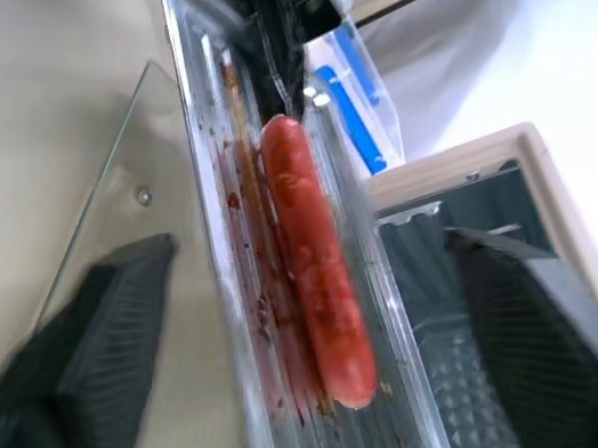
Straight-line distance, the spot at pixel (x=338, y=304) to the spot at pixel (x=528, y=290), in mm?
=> Just about 77 mm.
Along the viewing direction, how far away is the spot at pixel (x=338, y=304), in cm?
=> Somewhere near 14.4 cm.
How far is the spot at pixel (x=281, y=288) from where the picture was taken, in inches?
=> Depth: 6.0 in.
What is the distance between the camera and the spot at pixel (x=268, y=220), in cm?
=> Depth: 16.4 cm.
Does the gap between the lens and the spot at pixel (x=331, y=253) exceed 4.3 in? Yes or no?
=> Yes.
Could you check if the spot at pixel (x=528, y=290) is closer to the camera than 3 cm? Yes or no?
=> No.
